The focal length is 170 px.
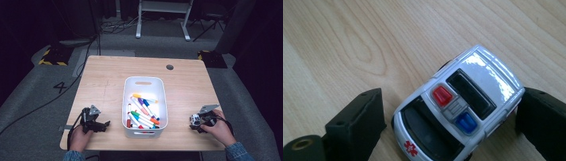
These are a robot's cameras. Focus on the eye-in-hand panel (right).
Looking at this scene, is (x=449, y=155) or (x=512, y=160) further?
(x=512, y=160)

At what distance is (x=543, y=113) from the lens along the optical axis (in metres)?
0.068

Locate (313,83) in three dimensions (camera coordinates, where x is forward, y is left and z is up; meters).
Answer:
(0.113, 0.070, -0.002)

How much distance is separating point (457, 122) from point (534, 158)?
66 mm

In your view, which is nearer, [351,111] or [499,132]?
[351,111]

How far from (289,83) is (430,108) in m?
0.100

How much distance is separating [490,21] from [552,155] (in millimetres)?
87

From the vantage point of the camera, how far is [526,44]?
0.111 metres

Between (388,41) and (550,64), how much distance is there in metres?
0.107

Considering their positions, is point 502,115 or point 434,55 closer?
point 502,115

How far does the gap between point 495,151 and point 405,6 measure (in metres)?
0.110

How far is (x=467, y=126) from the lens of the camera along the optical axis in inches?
2.39

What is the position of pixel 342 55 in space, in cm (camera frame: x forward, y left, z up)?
(11.7, 5.3, 1.6)

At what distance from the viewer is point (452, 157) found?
0.233 ft

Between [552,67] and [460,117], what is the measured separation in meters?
0.085

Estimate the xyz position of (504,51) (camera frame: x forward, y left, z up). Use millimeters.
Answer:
(110, -53, 19)

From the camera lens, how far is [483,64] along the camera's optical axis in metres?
0.069

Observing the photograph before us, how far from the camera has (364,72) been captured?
11.3 centimetres

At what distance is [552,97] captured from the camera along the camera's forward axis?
0.072 meters

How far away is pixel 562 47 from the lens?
10.8 cm

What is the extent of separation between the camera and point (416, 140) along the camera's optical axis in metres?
0.077
